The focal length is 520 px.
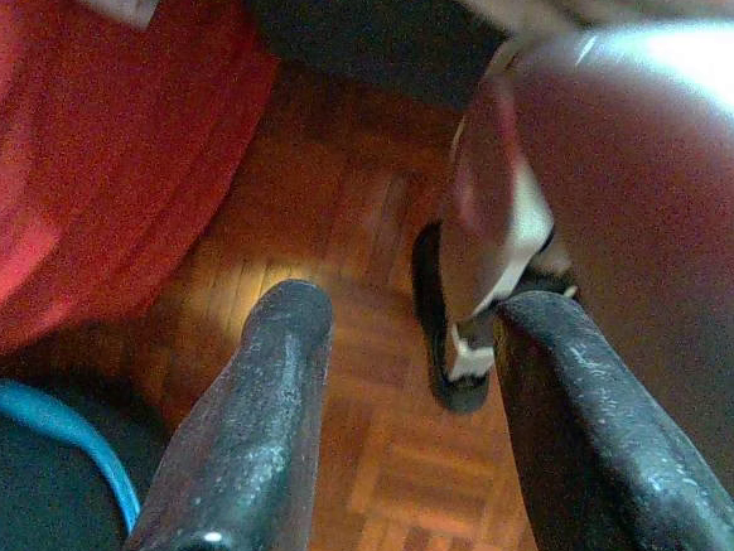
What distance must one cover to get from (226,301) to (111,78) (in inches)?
12.29

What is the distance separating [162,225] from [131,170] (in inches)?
4.02

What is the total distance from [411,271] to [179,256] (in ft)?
0.803

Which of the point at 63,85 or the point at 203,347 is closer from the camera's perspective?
the point at 63,85

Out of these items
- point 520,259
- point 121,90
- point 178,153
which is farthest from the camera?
point 178,153

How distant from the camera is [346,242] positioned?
0.569 meters

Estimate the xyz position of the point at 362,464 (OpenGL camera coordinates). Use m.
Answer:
(-0.006, -0.215, -0.574)

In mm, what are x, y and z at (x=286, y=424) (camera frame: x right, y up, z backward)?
(-10, -18, -60)

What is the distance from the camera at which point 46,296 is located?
1.037ft

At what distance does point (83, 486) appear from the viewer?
35.5cm

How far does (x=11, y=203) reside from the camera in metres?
0.261

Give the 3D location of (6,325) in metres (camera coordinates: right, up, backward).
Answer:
(-0.213, -0.030, -0.301)

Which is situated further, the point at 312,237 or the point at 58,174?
the point at 312,237

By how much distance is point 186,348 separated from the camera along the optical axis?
0.577 meters

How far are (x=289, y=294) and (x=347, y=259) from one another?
1.570ft

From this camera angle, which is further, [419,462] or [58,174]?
[419,462]

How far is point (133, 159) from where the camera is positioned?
1.116ft

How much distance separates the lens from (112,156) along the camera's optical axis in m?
0.320

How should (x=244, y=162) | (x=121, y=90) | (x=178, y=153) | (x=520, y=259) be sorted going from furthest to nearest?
(x=244, y=162) → (x=178, y=153) → (x=121, y=90) → (x=520, y=259)

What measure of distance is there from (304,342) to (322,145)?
508 mm

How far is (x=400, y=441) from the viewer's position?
0.572 metres

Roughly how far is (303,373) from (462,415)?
0.533 m

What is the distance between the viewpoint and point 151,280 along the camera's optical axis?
1.563ft
